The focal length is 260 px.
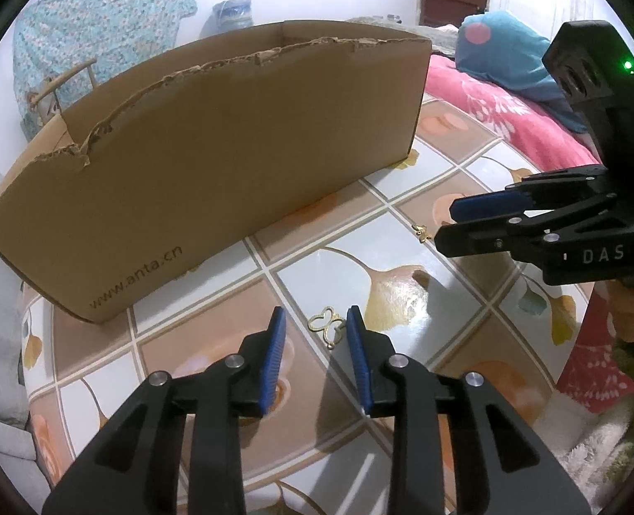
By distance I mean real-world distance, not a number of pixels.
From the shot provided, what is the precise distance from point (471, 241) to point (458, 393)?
81 millimetres

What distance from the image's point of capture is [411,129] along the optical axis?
0.19 m

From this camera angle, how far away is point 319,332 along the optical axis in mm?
129

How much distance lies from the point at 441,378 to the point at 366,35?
9.90 inches

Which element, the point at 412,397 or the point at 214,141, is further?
the point at 214,141

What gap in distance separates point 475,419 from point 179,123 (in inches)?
5.71

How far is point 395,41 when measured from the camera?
10.8 cm

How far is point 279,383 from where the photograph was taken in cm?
11.4

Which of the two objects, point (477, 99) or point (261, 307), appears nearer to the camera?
point (261, 307)

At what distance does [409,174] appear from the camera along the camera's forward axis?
0.656 ft

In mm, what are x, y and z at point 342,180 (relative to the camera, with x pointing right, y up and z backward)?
(19, 57, -182)

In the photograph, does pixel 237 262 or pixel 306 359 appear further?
pixel 237 262

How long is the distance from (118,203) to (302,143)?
10.3 cm

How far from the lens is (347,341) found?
0.411 ft

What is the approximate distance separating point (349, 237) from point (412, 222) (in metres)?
0.05

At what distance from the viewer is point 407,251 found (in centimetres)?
15.6

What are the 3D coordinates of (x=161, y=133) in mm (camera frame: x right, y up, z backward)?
(-64, 51, -81)

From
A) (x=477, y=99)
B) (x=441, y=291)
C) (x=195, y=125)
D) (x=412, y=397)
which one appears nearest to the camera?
(x=412, y=397)

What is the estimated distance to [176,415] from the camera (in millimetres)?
60

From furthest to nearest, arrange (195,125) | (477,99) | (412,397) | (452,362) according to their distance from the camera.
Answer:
1. (477,99)
2. (452,362)
3. (195,125)
4. (412,397)

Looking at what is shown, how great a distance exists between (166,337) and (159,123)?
0.12 meters

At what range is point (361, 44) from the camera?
10.0cm

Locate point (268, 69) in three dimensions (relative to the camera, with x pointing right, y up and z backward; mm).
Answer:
(-21, 82, -88)
